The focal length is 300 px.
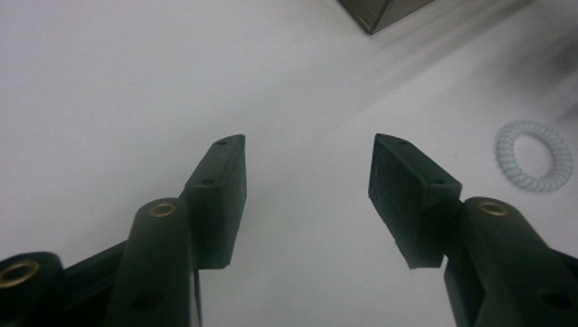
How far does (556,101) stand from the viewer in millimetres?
232

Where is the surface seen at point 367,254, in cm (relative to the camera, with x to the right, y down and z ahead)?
(4.7, 5.5, 17.8)

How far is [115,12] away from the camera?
20.9cm

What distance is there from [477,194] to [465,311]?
0.16 meters

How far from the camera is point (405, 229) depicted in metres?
0.08

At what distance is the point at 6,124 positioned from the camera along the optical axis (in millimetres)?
177

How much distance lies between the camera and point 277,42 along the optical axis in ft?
0.71

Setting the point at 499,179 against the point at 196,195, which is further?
the point at 499,179

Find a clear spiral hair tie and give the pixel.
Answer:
(533, 156)

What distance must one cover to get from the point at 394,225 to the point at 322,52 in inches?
6.48

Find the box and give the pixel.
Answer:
[382, 14]

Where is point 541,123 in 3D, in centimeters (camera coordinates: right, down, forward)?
(19.3, -3.1, 22.4)

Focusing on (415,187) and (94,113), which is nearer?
(415,187)

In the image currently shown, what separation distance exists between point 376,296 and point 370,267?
0.053 ft

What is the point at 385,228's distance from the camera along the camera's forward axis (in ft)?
0.60

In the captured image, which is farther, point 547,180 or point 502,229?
point 547,180

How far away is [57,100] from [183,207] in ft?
0.56

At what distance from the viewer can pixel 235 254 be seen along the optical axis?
169 millimetres

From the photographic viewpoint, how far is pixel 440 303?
0.573ft
